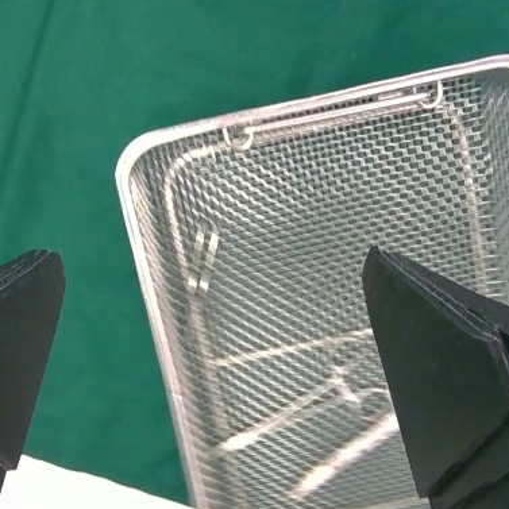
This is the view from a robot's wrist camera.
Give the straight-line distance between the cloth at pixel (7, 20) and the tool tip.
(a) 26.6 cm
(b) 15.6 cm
a
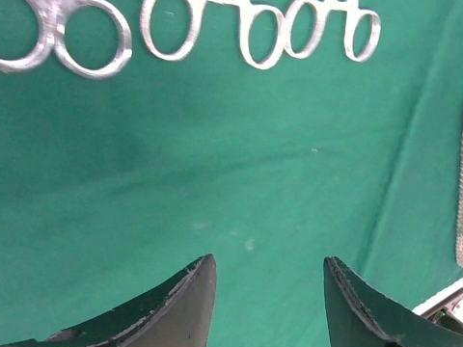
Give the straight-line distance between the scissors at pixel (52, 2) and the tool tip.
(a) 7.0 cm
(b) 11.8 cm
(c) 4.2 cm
b
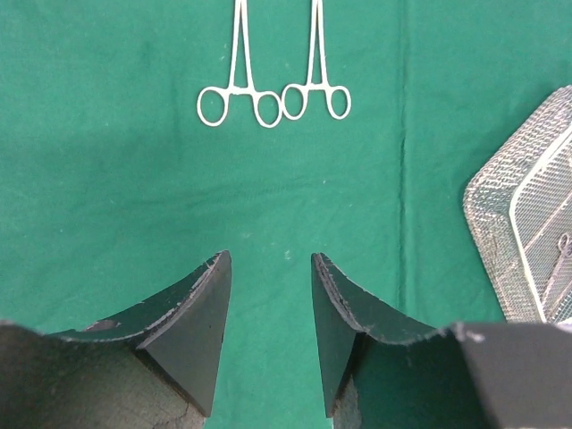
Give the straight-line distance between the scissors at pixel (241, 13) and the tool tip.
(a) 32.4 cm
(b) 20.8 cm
b
